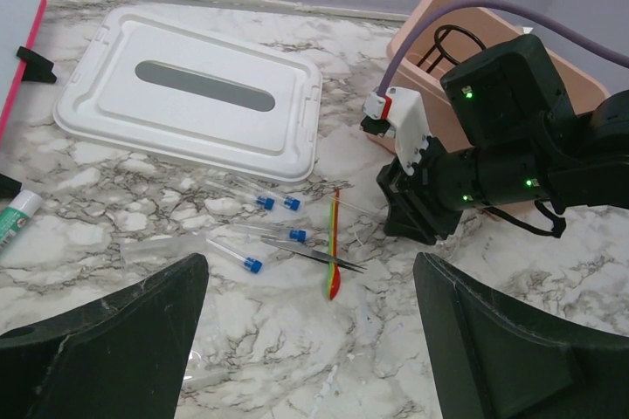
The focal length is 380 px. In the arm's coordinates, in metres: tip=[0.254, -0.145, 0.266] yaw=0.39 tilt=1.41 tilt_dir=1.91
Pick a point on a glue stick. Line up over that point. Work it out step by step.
Glue stick: at (2, 231)
Where the gripper would land: (243, 363)
Error right in the picture ≈ -0.223 m
Error up in the picture ≈ 0.096 m
Picture right, in the arm's axes = (cos(yaw), sin(yaw)) = (cos(0.39), sin(0.39)) = (0.925, 0.380)
Picture up, in the arm's axes = (-sin(yaw), cos(yaw)) = (-0.380, 0.925)
Move = error right × picture right + error up × picture up = -0.223 × (0.925, 0.380) + 0.096 × (-0.380, 0.925) = (-0.243, 0.004) m
Target = tip + move = (0.254, -0.145) + (-0.243, 0.004) = (0.011, -0.141) m
Distance to move = √((-0.243)² + 0.004²) = 0.243 m
Already lined up (within 0.02 m)? 0.243 ≥ 0.02, so no
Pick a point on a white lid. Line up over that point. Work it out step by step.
White lid: at (179, 92)
Where the gripper would land: (243, 363)
Error right in the picture ≈ -0.112 m
Error up in the picture ≈ 0.302 m
Picture right, in the arm's axes = (cos(yaw), sin(yaw)) = (cos(0.39), sin(0.39)) = (0.925, 0.380)
Picture up, in the arm's axes = (-sin(yaw), cos(yaw)) = (-0.380, 0.925)
Move = error right × picture right + error up × picture up = -0.112 × (0.925, 0.380) + 0.302 × (-0.380, 0.925) = (-0.218, 0.237) m
Target = tip + move = (0.254, -0.145) + (-0.218, 0.237) = (0.036, 0.092) m
Distance to move = √((-0.218)² + 0.237²) = 0.322 m
Already lined up (within 0.02 m)? 0.322 ≥ 0.02, so no
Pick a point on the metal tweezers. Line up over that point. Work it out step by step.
Metal tweezers: at (290, 246)
Where the gripper would land: (243, 363)
Error right in the picture ≈ 0.038 m
Error up in the picture ≈ 0.125 m
Picture right, in the arm's axes = (cos(yaw), sin(yaw)) = (cos(0.39), sin(0.39)) = (0.925, 0.380)
Picture up, in the arm's axes = (-sin(yaw), cos(yaw)) = (-0.380, 0.925)
Move = error right × picture right + error up × picture up = 0.038 × (0.925, 0.380) + 0.125 × (-0.380, 0.925) = (-0.012, 0.130) m
Target = tip + move = (0.254, -0.145) + (-0.012, 0.130) = (0.242, -0.015) m
Distance to move = √((-0.012)² + 0.130²) = 0.131 m
Already lined up (within 0.02 m)? 0.131 ≥ 0.02, so no
